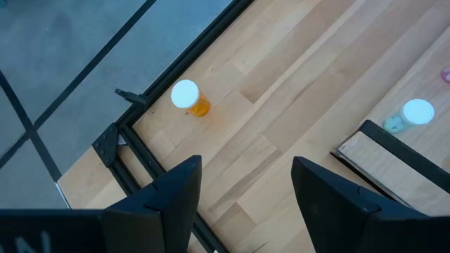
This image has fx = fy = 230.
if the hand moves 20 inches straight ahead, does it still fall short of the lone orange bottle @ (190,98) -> nope
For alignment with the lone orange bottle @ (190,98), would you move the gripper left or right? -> left
